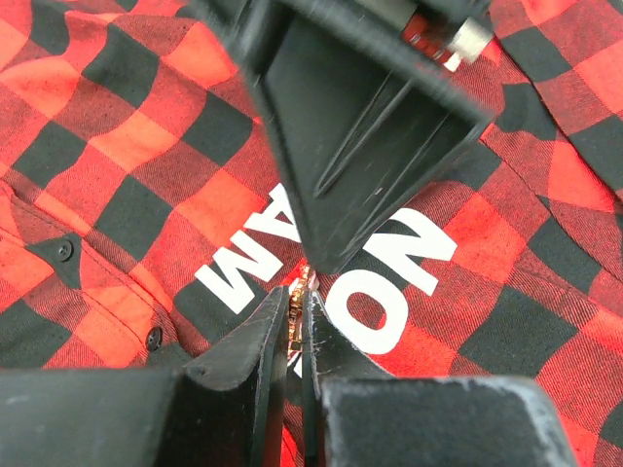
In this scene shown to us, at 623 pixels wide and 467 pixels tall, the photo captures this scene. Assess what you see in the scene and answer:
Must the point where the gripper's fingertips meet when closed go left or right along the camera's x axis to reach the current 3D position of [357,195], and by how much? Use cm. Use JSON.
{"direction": "right", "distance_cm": 2.2}

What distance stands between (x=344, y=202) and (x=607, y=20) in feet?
0.802

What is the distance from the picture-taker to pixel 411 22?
108 millimetres

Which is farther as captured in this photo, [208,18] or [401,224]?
[401,224]

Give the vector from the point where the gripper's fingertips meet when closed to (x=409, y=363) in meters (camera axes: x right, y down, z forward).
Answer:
(0.055, 0.040, 0.044)

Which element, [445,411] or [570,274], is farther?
[570,274]

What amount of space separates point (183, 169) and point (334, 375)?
0.200 meters

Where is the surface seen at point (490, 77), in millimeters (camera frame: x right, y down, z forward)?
(109, -101, 239)

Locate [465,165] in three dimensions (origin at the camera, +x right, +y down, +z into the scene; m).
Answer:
(0.088, -0.042, 0.224)

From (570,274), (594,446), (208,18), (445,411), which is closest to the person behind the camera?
(445,411)

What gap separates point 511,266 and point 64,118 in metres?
0.299

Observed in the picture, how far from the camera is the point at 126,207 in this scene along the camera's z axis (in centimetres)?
23.5

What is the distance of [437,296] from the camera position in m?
0.203

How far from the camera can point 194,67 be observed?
0.260 metres

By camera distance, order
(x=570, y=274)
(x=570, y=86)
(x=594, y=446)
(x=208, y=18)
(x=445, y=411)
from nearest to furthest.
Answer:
(x=445, y=411) → (x=208, y=18) → (x=594, y=446) → (x=570, y=274) → (x=570, y=86)

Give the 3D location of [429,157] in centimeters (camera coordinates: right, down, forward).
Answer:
(3.4, -2.4, 11.4)

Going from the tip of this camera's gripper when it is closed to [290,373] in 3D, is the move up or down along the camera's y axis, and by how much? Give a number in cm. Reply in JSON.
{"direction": "down", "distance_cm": 4.6}

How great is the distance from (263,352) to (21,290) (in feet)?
0.692

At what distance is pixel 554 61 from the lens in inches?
9.48

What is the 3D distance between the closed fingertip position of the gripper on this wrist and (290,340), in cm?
1.8

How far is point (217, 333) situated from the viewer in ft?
0.646

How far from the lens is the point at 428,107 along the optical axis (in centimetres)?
11.1

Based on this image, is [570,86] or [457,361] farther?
[570,86]

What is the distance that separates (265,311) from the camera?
11.7 cm

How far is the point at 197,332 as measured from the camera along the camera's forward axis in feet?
0.651

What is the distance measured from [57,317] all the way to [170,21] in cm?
20.8

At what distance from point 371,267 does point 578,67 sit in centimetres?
18.7
